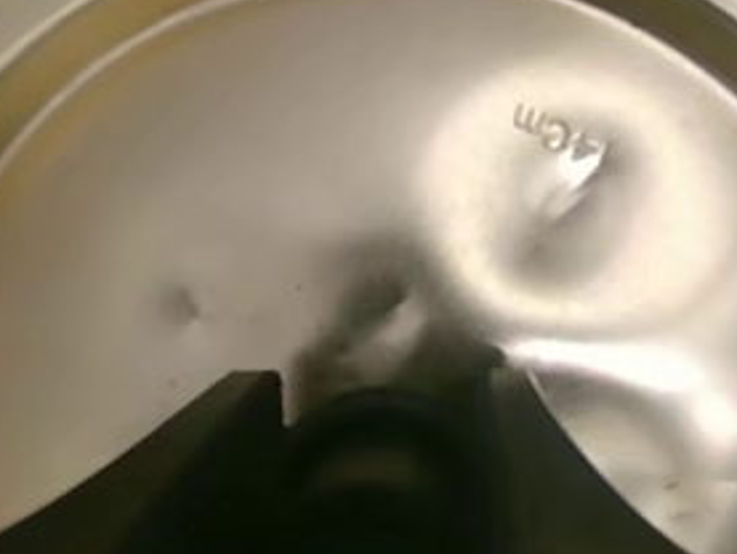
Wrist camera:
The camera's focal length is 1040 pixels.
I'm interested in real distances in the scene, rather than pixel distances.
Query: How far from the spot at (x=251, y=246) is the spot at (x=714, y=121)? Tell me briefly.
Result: roughly 6.3 centimetres
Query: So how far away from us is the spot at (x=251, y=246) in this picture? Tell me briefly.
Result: Approximately 14.1 centimetres.
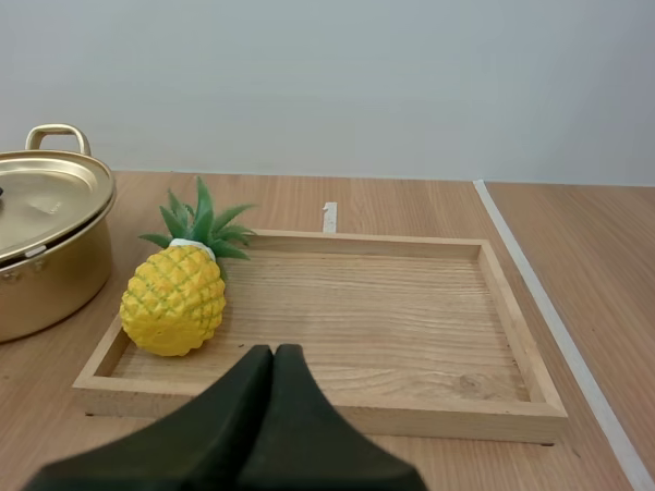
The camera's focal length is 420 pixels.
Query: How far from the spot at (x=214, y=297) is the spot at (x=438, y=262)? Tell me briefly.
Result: roughly 18.1 centimetres
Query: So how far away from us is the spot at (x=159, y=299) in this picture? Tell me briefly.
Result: Approximately 22.6 centimetres.
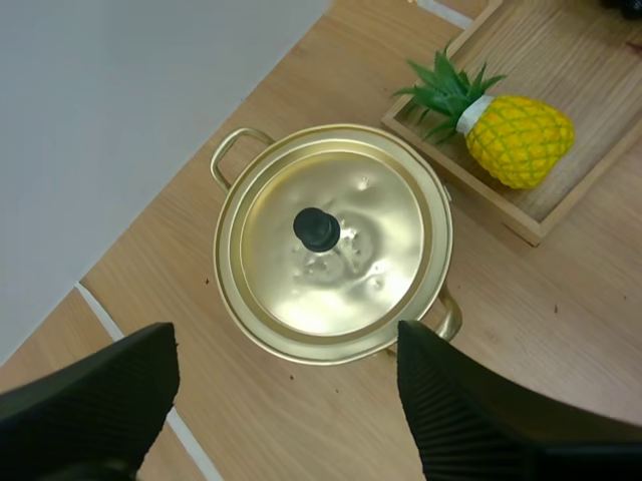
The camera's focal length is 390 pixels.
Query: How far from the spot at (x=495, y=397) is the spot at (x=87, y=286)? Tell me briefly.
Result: roughly 44.5 centimetres
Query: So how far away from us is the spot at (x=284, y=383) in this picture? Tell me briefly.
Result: Approximately 32.7 centimetres.
